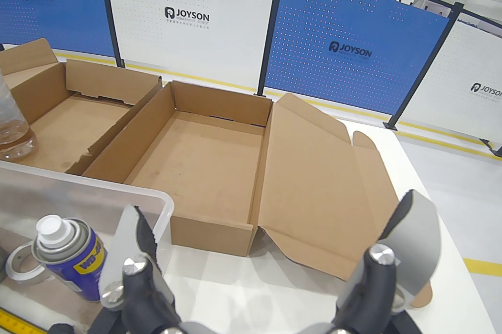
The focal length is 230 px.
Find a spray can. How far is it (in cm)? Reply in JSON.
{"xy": [67, 245], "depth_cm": 16.8}
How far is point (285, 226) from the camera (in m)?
0.269
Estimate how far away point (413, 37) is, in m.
1.861
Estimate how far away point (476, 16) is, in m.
1.699
